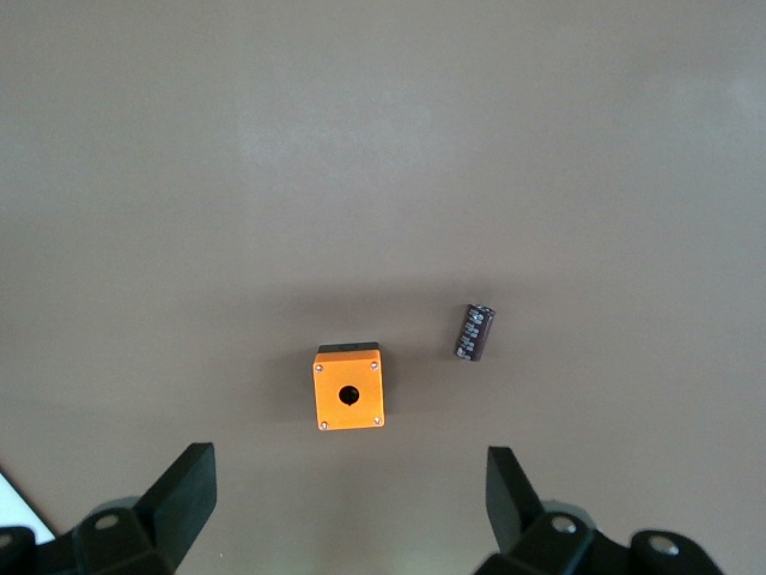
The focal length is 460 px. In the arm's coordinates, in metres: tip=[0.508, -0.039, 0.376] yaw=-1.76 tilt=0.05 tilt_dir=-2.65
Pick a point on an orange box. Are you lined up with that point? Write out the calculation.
Orange box: at (347, 368)
Where the gripper would land: (363, 290)
Error right in the image ≈ -0.017 m
Error up in the image ≈ -0.074 m
Image right, in the arm's axes = (cos(yaw), sin(yaw)) = (cos(-1.76), sin(-1.76)) = (-0.188, -0.982)
Image up, in the arm's axes = (-sin(yaw), cos(yaw)) = (0.982, -0.188)
Move = error right × image right + error up × image up = -0.017 × (-0.188, -0.982) + (-0.074) × (0.982, -0.188) = (-0.069, 0.031) m
Target = tip + move = (0.508, -0.039) + (-0.069, 0.031) = (0.439, -0.008) m
Distance to move = √((-0.069)² + 0.031²) = 0.076 m
Lined up (within 0.02 m)? 0.076 ≥ 0.02, so no
